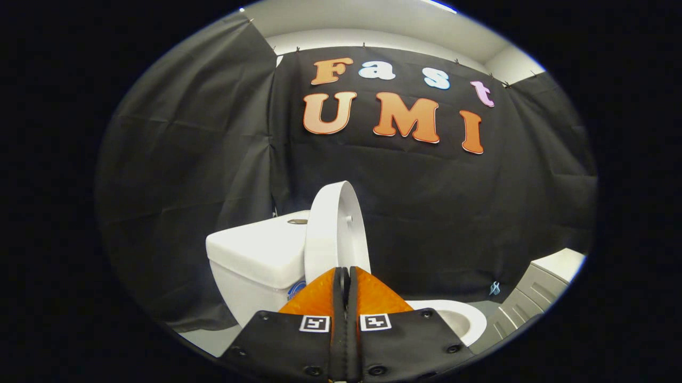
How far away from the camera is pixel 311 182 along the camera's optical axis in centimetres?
106.2

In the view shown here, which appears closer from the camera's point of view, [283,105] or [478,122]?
[478,122]

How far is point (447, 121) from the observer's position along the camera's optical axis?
33.28 inches

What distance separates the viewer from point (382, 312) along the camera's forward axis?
0.08 m

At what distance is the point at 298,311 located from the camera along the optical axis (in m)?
0.08

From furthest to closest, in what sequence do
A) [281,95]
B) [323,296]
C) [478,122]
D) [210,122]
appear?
1. [281,95]
2. [478,122]
3. [210,122]
4. [323,296]

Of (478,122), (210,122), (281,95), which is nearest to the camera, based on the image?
(210,122)

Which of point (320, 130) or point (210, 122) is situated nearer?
point (210, 122)

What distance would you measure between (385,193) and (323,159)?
0.43 m

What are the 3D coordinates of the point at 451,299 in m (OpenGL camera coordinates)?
(0.819, -0.910, -0.959)

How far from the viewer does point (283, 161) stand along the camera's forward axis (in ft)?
3.55

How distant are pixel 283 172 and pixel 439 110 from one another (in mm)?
1122

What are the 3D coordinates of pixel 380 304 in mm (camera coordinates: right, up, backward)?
(20, -73, -86)

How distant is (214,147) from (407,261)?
1383 mm

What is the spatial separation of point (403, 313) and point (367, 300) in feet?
0.09

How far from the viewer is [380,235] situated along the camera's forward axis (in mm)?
1026

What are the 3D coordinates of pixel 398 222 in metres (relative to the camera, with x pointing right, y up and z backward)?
(0.305, -0.158, -0.991)

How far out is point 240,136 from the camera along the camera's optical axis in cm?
84.1

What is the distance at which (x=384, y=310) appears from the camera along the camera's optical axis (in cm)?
7.8

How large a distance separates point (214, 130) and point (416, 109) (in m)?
1.17

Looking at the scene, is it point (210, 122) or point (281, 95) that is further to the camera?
point (281, 95)

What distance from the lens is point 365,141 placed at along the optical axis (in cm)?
96.7

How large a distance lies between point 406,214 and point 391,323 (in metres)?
0.97
